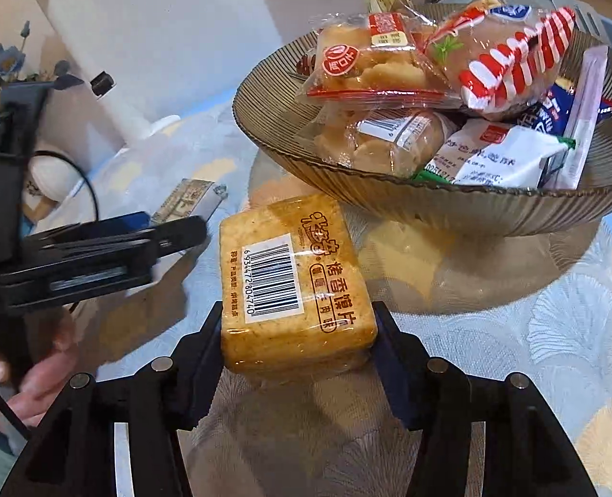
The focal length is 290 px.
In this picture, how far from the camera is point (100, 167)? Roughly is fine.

0.46 metres

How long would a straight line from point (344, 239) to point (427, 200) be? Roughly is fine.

0.04 metres

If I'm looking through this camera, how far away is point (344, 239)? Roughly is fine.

0.11 metres

